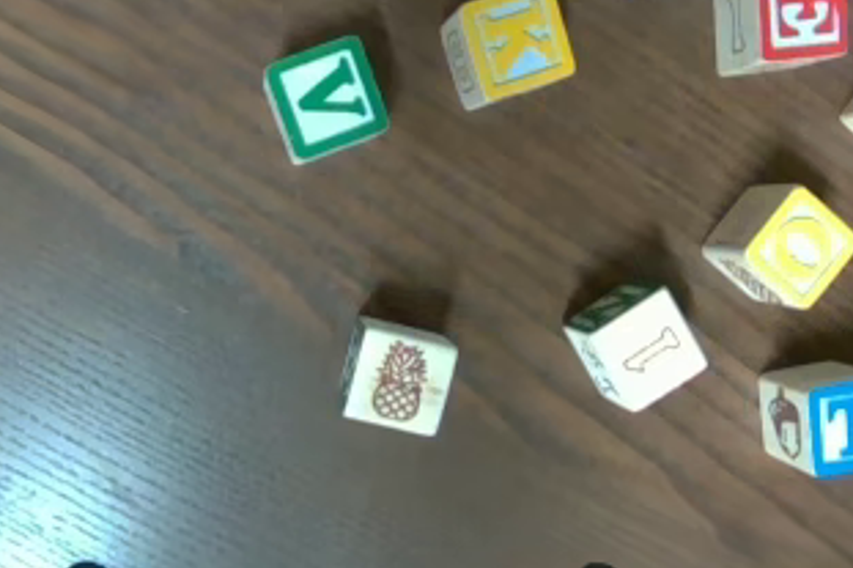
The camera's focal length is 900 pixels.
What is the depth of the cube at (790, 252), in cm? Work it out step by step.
True span ≈ 4.0 cm
Edge pixels: (733, 205), (830, 286)
Apparent span = √((830 − 733)² + (286 − 205)²) = 126 px
Depth = focal length × true span / apparent span = 900 × 4.0 / 126 = 28.6 cm
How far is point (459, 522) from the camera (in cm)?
31.7
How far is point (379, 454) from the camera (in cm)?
31.2
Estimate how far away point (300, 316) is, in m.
0.305
